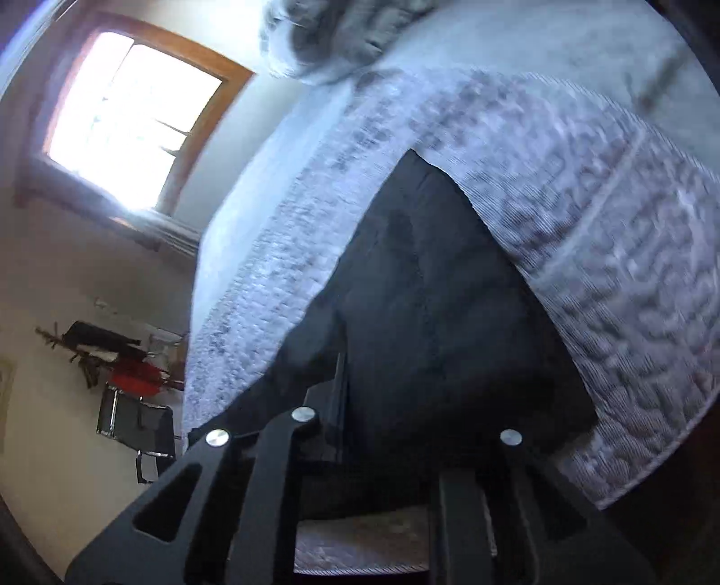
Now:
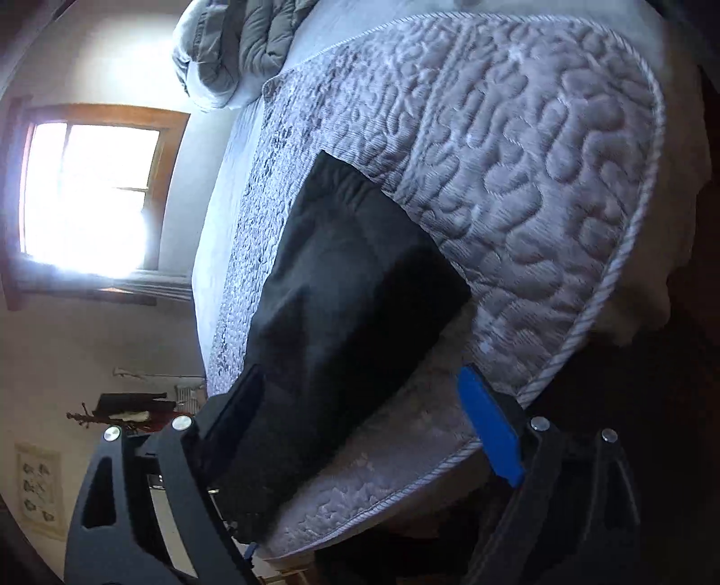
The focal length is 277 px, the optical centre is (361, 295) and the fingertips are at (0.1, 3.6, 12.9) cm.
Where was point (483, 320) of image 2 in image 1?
[596, 444]
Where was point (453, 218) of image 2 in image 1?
[600, 341]
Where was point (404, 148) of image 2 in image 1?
[558, 233]
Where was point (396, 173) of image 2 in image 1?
[540, 255]
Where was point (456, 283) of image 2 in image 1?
[583, 404]
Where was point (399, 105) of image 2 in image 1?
[567, 184]
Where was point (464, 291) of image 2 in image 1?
[592, 414]
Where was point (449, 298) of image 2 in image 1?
[577, 416]
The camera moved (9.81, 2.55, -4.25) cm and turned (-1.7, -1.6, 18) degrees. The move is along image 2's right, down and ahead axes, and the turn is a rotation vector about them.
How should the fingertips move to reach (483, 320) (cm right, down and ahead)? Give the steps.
Match in image 1: (596, 444)
Lens distortion: too large to triangulate
Depth by eye ≈ 14.3 cm
Right of the camera ≈ 6.7 cm
Down from the camera ≈ 1.4 cm
Offset = (right, down, depth) - fingertips = (6.7, 1.4, 14.3) - (0.1, 3.6, 12.9) = (6.6, -2.2, 1.4) cm
Between the fingers? no
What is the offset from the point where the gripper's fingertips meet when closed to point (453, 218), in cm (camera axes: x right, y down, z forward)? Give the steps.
Match in image 1: (600, 341)
Lens distortion: too large to triangulate
Depth by eye ≈ 16.1 cm
Right of the camera ≈ 5.7 cm
Down from the camera ≈ -4.8 cm
Offset = (right, down, depth) - fingertips = (5.7, -4.8, 16.1) - (0.1, 3.6, 12.9) = (5.6, -8.4, 3.2) cm
Between the fingers? no
